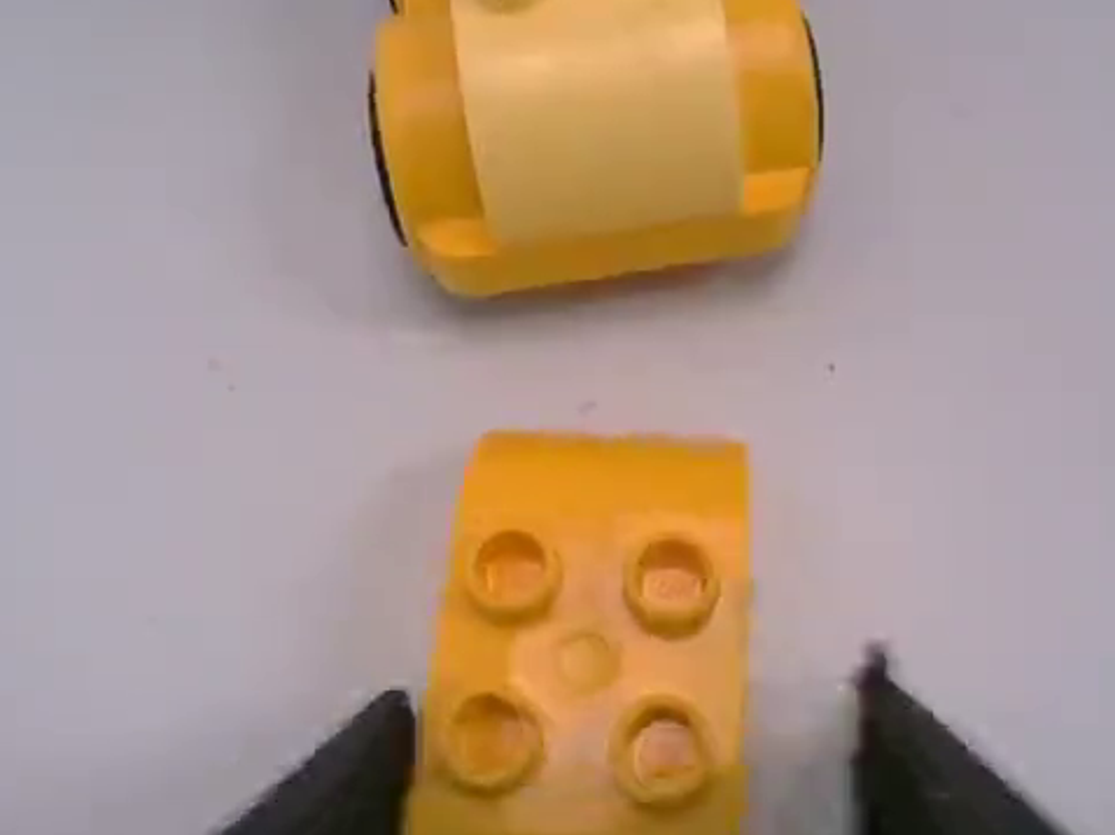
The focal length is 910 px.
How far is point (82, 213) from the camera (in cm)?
14.7
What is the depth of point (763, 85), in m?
0.111
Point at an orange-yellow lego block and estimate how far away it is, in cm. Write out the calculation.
Position in the image: (574, 805)
Edges: (427, 691), (741, 697)
Span in pixels = sqrt((741 - 427)^2 + (697 - 691)^2) = 314 px
True span: about 3.0 cm
Depth = focal length * true span / span in pixels = 910 * 3.0 / 314 = 8.7 cm
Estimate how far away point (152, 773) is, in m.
0.107
